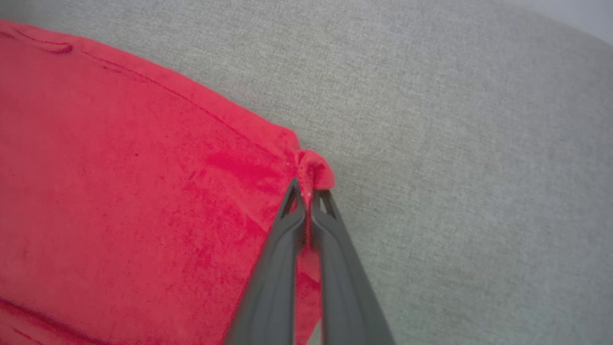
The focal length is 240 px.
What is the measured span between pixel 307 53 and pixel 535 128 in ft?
0.568

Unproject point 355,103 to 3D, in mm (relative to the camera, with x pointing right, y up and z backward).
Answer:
(34, 45, -158)

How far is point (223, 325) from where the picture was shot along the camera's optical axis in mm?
128

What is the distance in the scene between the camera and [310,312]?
0.122 meters

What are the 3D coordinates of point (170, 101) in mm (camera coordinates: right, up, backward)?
(-88, 45, -153)

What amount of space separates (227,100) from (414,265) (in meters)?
0.155

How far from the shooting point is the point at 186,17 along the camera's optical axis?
0.170 metres

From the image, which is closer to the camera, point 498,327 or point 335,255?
point 335,255

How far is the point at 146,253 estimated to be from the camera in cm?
13.5

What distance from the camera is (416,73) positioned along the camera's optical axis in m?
0.167

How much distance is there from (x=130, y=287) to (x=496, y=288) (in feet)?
0.717

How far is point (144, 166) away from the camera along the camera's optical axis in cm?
14.5

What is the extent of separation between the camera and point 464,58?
0.174m

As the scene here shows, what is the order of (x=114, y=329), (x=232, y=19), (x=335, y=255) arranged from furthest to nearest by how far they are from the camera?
(x=232, y=19) > (x=114, y=329) > (x=335, y=255)

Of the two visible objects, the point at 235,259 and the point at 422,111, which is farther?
the point at 422,111

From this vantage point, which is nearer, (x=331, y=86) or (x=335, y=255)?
(x=335, y=255)

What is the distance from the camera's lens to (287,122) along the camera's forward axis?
0.499 ft

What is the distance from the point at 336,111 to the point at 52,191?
188mm

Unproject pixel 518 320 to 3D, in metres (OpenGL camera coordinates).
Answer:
(0.132, -0.093, -0.136)

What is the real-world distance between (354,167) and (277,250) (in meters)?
0.093

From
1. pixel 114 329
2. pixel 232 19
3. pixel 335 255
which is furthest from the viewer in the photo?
pixel 232 19

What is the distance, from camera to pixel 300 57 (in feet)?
0.541

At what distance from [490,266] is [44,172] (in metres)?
0.287
